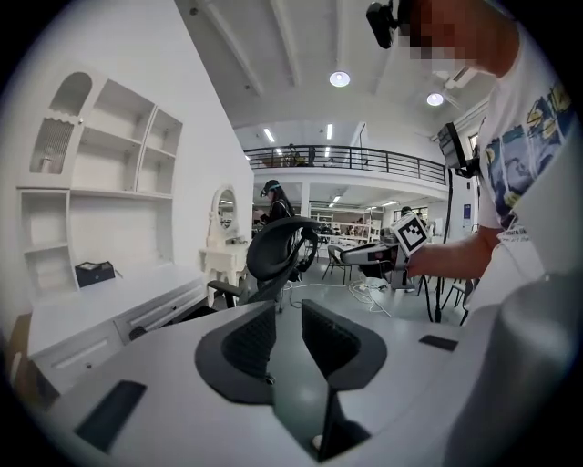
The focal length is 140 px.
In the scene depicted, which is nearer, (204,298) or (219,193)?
(204,298)

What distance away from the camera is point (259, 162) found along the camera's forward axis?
4703 mm

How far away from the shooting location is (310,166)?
4.401 meters

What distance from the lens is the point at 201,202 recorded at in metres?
1.375

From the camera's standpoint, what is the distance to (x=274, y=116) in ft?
14.142

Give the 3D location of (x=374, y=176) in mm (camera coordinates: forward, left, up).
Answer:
(3616, -2578, 1701)

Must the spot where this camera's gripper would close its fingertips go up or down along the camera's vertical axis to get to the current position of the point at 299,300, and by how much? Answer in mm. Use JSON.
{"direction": "down", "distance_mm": 932}

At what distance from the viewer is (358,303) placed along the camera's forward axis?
1767 mm

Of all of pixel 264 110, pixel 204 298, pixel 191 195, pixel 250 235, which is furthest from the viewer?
pixel 264 110

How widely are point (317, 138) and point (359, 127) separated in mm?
2013

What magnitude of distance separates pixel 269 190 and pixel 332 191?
13.953 feet

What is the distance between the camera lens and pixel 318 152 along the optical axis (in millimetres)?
4535

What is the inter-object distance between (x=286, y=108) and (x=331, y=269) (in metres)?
5.572

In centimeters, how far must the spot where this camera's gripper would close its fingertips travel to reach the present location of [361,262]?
23.8

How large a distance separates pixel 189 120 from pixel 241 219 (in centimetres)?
159.0

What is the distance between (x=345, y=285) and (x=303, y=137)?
21.477ft

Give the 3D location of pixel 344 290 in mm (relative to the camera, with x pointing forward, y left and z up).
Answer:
(2184, -950, -1008)

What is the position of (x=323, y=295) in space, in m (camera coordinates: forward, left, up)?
(2.016, -0.534, -1.002)

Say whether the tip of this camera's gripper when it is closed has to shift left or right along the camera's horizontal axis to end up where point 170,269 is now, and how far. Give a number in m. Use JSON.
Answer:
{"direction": "left", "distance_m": 0.836}

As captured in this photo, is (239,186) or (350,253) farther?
(239,186)

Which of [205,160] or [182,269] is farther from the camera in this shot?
[205,160]

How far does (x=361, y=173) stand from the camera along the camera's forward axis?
371.1cm

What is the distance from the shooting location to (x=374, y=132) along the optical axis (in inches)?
153.81

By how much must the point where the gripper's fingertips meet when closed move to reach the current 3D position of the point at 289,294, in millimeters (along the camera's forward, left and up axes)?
(1917, 19, -908)

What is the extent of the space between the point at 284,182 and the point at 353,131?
4.211 m

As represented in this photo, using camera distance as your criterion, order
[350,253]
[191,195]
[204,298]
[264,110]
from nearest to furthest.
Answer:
[350,253], [204,298], [191,195], [264,110]

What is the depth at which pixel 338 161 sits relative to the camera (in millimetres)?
4184
